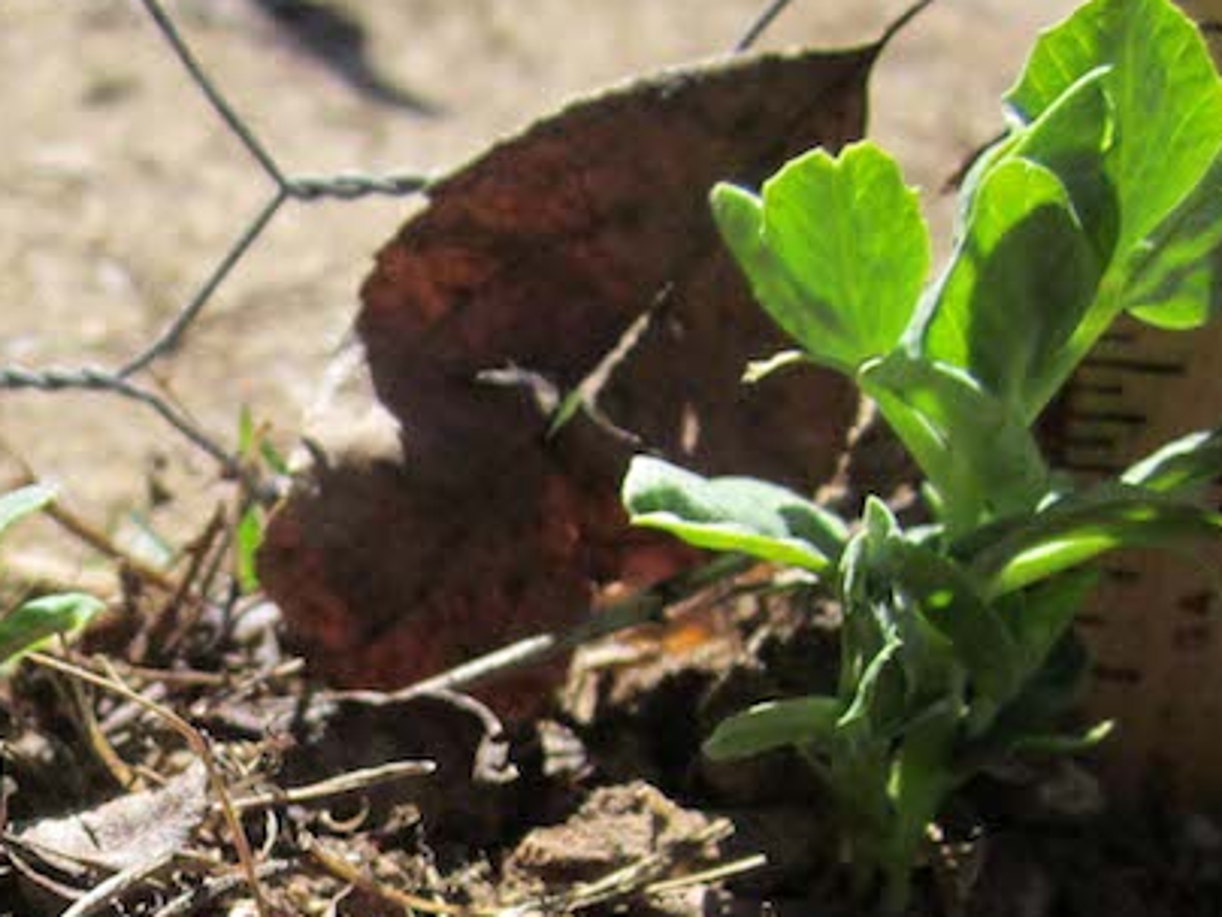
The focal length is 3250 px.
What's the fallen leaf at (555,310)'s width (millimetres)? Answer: 27 mm
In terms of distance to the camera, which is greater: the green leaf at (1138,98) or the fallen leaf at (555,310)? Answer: the fallen leaf
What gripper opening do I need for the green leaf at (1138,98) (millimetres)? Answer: 10 mm
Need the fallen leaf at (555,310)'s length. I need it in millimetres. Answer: 45 mm
